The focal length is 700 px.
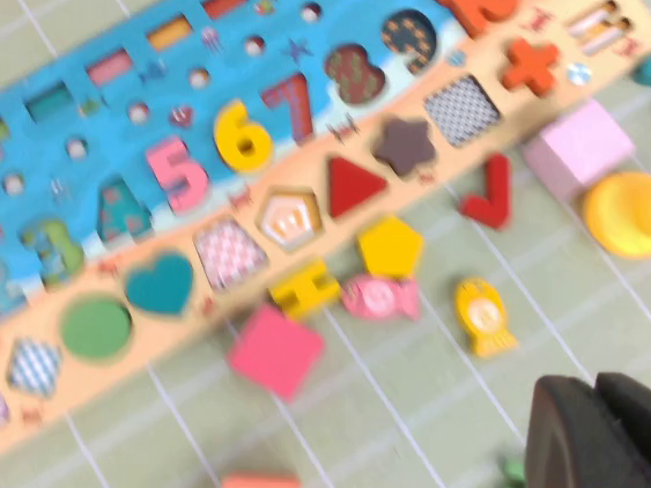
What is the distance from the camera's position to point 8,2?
17.22 inches

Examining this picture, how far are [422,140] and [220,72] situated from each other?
0.420 ft

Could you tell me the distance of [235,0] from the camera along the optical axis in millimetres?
439

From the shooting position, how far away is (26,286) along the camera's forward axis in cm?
38.7

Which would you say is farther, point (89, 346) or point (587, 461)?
point (89, 346)

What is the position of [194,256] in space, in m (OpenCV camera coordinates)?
(-0.073, 0.007, 0.392)

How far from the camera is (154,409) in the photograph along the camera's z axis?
375mm

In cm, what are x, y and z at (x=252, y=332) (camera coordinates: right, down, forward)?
(-3.7, 4.5, 35.2)

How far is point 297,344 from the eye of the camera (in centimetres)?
35.1

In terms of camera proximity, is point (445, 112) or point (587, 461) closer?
point (587, 461)

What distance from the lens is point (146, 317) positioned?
38.2 centimetres

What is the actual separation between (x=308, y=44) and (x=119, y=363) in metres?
0.22

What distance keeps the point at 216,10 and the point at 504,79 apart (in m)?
0.18

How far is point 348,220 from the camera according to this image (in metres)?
0.40

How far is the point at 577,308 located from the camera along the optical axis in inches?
15.49
